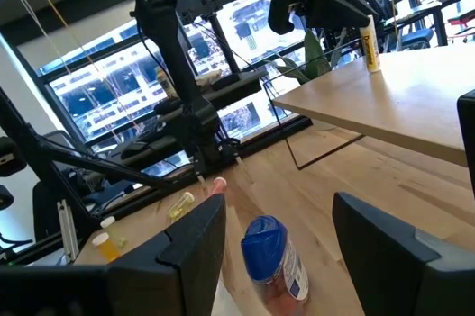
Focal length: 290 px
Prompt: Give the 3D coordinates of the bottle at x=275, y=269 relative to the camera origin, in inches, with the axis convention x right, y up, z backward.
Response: (0.7, -4.0, -10.2)

